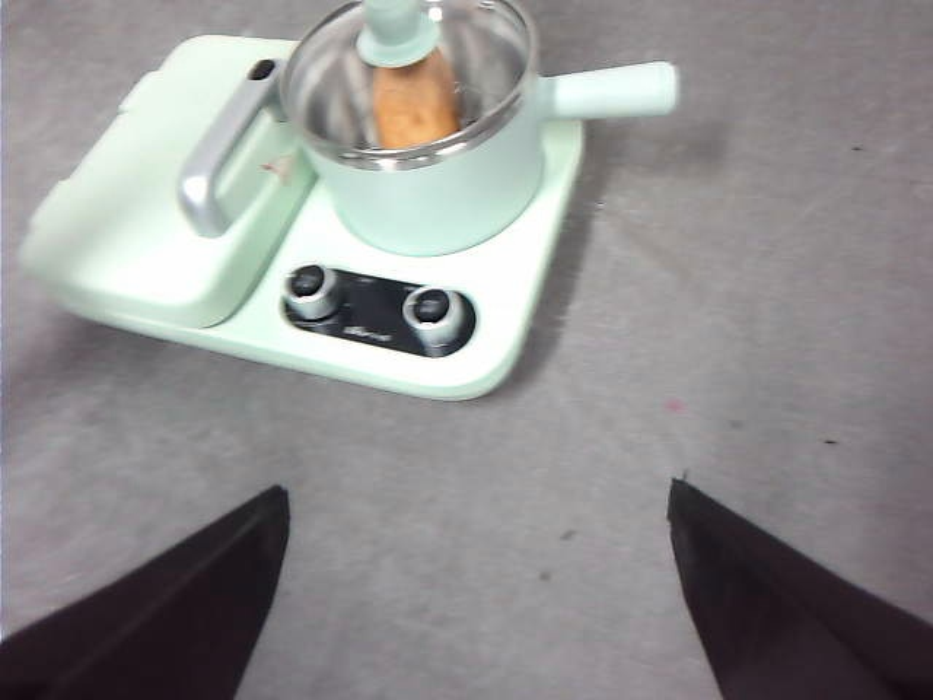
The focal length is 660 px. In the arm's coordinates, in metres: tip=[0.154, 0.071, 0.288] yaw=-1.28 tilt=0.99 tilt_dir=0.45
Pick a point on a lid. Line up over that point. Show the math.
Lid: pixel (382, 59)
Spot straight below the gripper: (589, 694)
Gap right in the image: about -0.078 m
Gap up in the image: about 0.303 m
Image right, in the arm's axes = (cos(yaw), sin(yaw)) = (cos(-1.28), sin(-1.28)) = (0.287, -0.958)
Image up, in the arm's axes = (-sin(yaw), cos(yaw)) = (0.958, 0.287)
Move = gap right * image right + gap up * image up = -0.078 * (0.287, -0.958) + 0.303 * (0.958, 0.287) = (0.268, 0.162) m
Target = tip + move = (0.154, 0.071) + (0.268, 0.162) = (0.422, 0.233) m
Distance to move = sqrt(0.268^2 + 0.162^2) = 0.313 m
Lined up before moving (within 0.02 m)? 0.313 >= 0.02, so no
